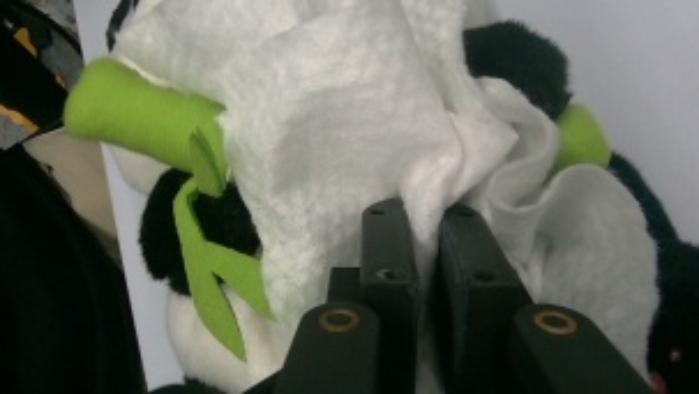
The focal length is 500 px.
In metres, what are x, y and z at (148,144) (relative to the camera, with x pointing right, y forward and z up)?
(-0.061, 0.154, 0.016)

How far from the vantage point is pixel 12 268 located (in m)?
0.317

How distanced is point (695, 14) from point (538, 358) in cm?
21.7

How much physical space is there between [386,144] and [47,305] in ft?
0.976

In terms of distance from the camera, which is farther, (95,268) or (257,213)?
(95,268)

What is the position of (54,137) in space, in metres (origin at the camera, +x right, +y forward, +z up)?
(-0.227, 0.392, 0.046)

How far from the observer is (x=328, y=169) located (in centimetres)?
11.2

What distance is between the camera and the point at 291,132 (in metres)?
0.107

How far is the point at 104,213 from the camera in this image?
367 mm

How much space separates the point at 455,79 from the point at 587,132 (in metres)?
0.038

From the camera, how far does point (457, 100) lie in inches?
4.74

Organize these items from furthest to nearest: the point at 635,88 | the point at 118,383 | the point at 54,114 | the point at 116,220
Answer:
1. the point at 54,114
2. the point at 118,383
3. the point at 116,220
4. the point at 635,88

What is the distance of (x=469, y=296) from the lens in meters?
0.074

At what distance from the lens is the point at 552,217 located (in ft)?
0.379

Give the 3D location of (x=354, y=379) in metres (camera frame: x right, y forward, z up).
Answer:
(0.001, 0.059, -0.022)

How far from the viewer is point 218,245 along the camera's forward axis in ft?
0.462

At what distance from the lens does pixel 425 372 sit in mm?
93

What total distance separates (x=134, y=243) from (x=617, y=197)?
0.219 meters

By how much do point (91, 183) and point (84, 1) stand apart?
131 millimetres

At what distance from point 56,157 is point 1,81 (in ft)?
0.660

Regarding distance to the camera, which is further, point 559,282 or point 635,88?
point 635,88

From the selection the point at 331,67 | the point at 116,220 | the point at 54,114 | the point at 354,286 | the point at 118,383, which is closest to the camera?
the point at 354,286

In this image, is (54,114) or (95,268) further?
(54,114)
